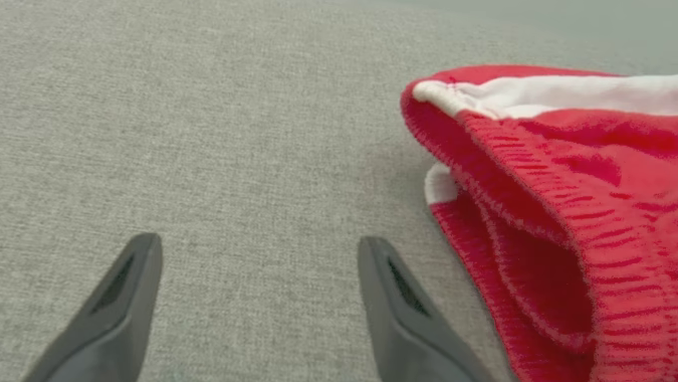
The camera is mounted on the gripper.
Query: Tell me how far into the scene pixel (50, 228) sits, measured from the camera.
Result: Its depth is about 5.7 inches.
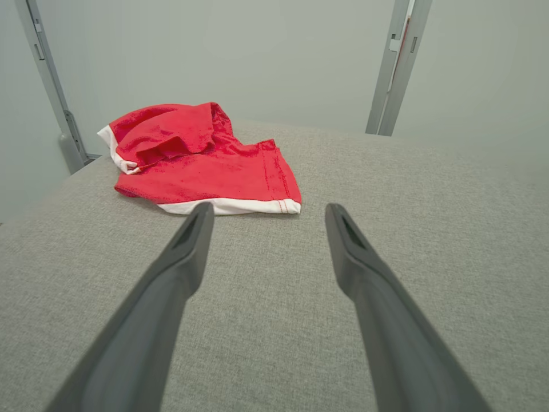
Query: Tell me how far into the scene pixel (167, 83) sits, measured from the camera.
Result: Its depth is about 31.8 inches.
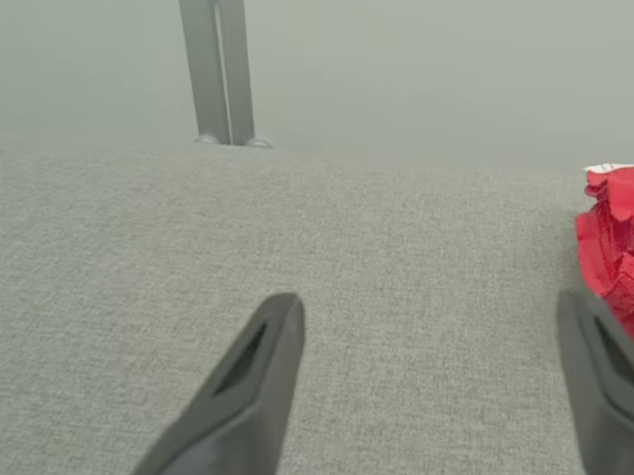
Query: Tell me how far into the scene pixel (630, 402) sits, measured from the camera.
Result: Its depth is about 3.0 inches.
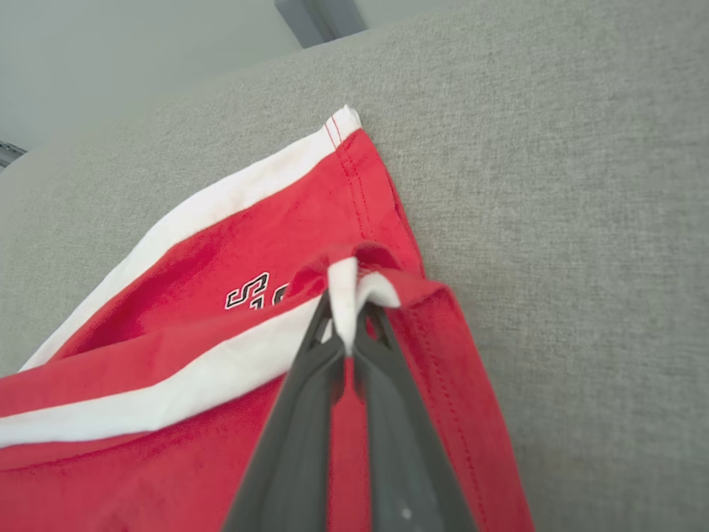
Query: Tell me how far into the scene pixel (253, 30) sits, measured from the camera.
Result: Its depth is about 22.1 inches.
